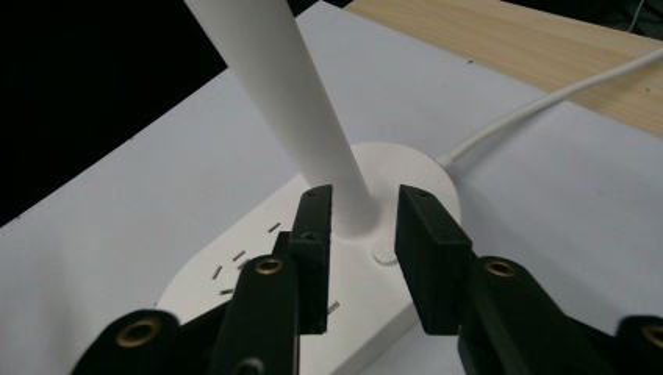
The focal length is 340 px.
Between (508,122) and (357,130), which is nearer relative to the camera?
(508,122)

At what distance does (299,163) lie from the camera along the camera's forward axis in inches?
4.96

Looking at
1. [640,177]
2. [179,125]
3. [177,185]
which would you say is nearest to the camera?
[640,177]

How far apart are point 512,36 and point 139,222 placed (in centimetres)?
34.6

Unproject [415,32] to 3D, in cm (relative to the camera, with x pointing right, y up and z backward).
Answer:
(8.2, 15.2, -33.0)

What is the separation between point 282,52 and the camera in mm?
91

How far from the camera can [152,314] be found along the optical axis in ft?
0.20

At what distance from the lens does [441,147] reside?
0.22 meters

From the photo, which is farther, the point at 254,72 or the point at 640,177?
the point at 640,177

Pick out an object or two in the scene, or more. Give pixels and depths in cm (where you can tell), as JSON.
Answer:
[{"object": "small round button", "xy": [383, 252], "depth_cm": 15.8}, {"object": "white cord", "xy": [548, 100]}]

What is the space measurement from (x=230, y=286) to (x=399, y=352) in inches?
3.56

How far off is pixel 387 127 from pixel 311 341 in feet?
0.51

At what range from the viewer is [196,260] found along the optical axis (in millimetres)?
194

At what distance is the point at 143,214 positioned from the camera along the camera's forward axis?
278mm

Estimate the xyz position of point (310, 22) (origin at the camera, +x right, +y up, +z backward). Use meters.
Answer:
(-0.022, 0.176, -0.362)

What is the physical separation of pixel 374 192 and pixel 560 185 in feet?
0.33

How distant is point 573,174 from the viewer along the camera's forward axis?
0.18 metres

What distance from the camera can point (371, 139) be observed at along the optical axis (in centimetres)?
24.4
